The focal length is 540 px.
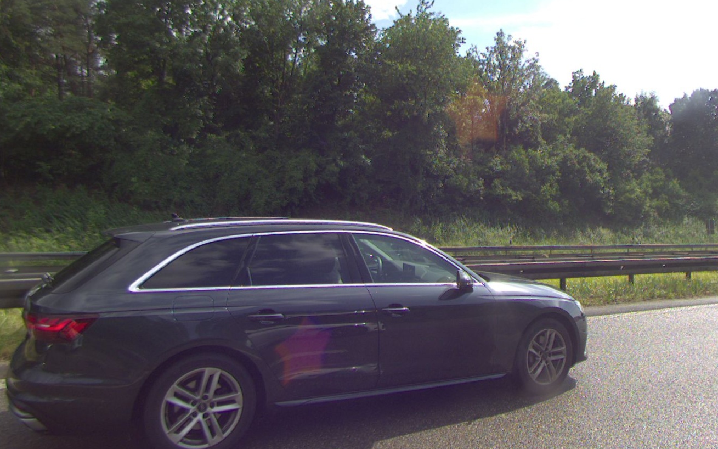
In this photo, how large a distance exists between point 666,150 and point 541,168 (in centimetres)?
2590

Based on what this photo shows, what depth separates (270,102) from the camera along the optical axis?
4084 centimetres

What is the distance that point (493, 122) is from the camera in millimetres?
47950

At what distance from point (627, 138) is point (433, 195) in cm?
2466

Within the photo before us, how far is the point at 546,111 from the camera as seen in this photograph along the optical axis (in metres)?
47.4

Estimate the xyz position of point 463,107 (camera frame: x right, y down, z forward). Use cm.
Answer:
(842, -906, 4282)

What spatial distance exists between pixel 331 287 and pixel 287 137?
3569cm

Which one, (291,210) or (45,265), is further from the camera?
(291,210)

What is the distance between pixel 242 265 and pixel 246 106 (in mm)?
39711

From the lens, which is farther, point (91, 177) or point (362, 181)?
point (362, 181)

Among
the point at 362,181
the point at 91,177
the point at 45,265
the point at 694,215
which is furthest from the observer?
the point at 694,215

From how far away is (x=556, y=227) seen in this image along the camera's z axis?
4298 cm

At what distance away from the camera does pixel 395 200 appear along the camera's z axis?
39.2 metres

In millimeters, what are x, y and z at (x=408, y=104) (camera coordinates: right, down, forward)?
(3628, -8404, 38932)

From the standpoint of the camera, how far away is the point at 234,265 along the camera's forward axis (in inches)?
195

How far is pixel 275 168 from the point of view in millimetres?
34954

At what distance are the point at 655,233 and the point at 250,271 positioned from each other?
166 ft

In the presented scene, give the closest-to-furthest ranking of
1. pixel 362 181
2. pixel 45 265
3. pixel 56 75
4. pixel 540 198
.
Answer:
pixel 45 265, pixel 362 181, pixel 540 198, pixel 56 75

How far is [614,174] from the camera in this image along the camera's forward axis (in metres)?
50.0

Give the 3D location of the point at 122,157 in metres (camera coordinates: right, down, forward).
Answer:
(-13.51, -3.73, 32.65)

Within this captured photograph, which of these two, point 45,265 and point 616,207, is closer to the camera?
point 45,265

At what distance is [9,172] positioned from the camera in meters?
32.7

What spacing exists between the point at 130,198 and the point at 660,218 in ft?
152
